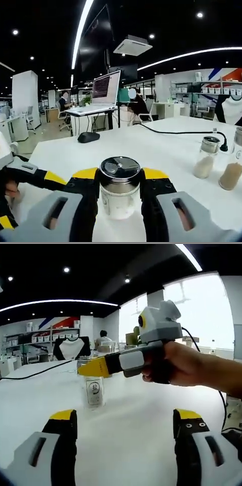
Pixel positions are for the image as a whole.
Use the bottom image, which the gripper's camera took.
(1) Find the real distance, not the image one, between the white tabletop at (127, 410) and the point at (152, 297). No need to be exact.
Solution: about 3337 mm
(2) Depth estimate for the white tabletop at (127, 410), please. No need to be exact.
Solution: about 191 mm
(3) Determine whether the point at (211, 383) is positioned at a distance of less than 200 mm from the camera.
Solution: yes
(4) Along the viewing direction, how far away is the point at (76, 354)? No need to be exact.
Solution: about 1136 mm
